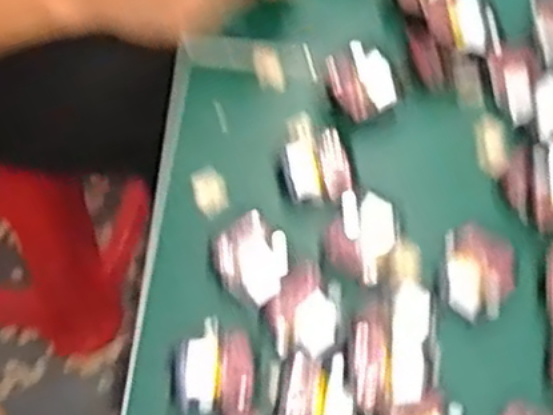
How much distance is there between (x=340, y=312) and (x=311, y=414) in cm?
5.5

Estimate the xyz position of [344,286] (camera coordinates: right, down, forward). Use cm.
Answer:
(3.6, 4.2, 47.2)

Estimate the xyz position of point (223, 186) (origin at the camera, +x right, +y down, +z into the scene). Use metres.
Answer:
(-0.030, -0.012, 0.508)

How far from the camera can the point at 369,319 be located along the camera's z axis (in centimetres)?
45.7

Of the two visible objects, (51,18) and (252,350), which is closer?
(252,350)

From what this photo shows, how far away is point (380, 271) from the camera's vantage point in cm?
48.2

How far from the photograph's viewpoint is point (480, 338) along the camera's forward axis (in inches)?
18.57

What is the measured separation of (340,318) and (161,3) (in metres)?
0.219

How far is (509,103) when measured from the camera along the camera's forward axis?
542 mm

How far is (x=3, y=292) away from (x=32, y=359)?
101 millimetres

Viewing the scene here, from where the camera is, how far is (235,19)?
22.44 inches

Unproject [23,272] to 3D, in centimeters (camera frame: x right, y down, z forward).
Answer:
(-36.3, 9.4, 126.7)

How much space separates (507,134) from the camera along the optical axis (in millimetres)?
533

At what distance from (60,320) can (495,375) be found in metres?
0.864

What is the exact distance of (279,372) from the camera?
44.8 cm

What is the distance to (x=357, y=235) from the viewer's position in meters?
0.494

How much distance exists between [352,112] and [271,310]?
13.7 cm

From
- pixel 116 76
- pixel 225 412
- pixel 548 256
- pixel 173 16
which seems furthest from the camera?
pixel 116 76

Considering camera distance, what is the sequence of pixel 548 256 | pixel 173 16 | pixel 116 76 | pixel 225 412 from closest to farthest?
pixel 225 412 → pixel 548 256 → pixel 173 16 → pixel 116 76

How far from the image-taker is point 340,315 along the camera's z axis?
18.14 inches

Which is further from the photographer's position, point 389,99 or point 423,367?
point 389,99

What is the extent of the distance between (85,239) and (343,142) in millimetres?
771

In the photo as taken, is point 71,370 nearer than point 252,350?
No
